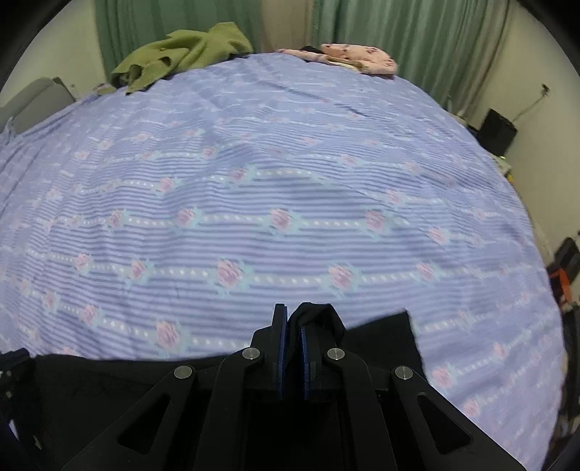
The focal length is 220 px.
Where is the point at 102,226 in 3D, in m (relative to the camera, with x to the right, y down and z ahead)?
(-0.210, -0.025, 0.179)

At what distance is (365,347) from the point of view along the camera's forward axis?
5.65 inches

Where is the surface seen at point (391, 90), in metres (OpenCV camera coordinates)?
(0.301, -0.483, 0.506)

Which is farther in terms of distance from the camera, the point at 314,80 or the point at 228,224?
the point at 314,80

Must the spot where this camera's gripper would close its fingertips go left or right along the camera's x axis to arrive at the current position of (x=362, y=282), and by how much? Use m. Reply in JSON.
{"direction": "right", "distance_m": 0.055}

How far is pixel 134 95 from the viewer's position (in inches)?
16.48

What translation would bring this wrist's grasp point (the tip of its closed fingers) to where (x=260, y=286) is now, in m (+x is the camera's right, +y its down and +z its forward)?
(-0.026, -0.008, 0.037)

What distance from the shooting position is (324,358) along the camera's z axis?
0.072 meters

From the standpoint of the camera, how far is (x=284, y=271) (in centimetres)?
17.4

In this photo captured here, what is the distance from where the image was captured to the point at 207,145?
248 millimetres

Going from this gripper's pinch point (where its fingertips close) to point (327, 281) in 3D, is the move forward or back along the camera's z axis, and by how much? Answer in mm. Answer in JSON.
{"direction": "forward", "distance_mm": 44}

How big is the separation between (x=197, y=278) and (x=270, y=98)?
1.184 ft

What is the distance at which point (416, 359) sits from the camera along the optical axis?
0.457ft

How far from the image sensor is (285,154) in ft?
0.809

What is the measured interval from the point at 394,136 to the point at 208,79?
0.465 m

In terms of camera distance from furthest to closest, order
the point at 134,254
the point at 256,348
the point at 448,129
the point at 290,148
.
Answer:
the point at 448,129 → the point at 290,148 → the point at 134,254 → the point at 256,348

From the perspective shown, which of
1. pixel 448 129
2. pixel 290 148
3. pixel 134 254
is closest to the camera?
pixel 134 254

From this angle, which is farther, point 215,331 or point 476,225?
point 476,225

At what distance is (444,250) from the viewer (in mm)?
201

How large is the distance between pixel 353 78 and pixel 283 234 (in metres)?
0.621

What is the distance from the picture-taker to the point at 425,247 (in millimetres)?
200

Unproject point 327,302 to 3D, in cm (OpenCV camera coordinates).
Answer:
(2.6, 4.0, 16.5)

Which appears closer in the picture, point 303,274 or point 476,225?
point 303,274

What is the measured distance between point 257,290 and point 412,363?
0.133 meters

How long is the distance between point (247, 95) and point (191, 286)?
38.2 cm

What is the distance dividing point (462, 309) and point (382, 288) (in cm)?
9.7

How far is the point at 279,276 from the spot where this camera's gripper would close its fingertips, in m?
0.046
